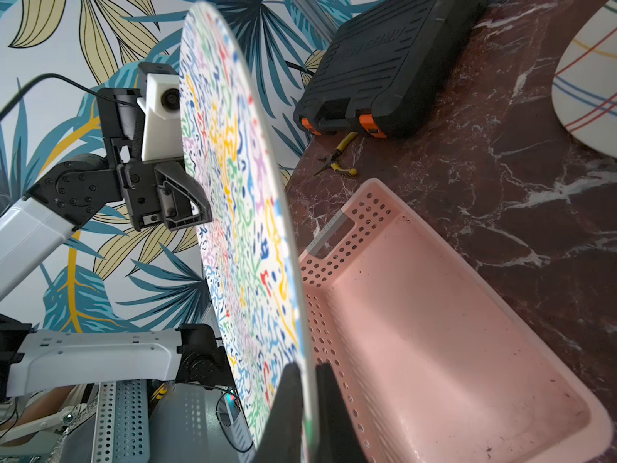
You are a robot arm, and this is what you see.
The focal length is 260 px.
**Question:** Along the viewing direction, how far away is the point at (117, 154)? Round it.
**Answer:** Around 0.30 metres.

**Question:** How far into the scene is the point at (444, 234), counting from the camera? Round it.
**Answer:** Around 0.34 metres.

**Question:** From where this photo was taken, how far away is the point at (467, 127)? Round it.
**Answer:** Around 0.38 metres.

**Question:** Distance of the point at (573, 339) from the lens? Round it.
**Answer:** Around 0.23 metres.

